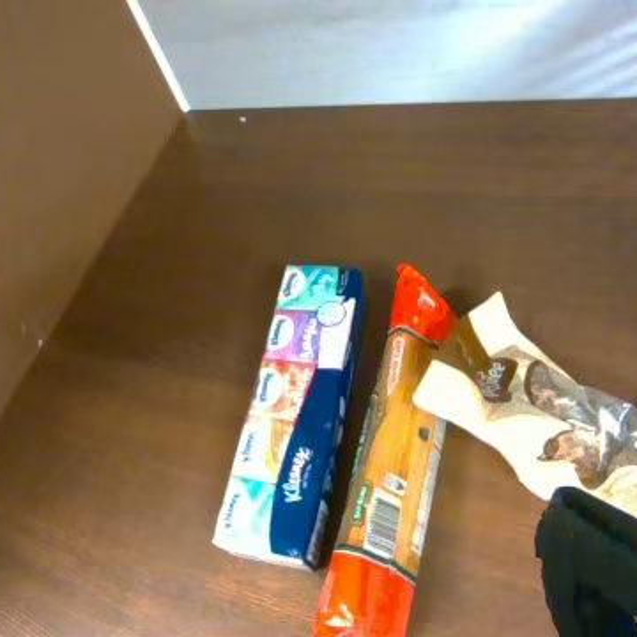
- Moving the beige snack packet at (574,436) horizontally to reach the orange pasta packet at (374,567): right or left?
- Left.
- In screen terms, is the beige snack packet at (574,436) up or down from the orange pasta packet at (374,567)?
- Up.
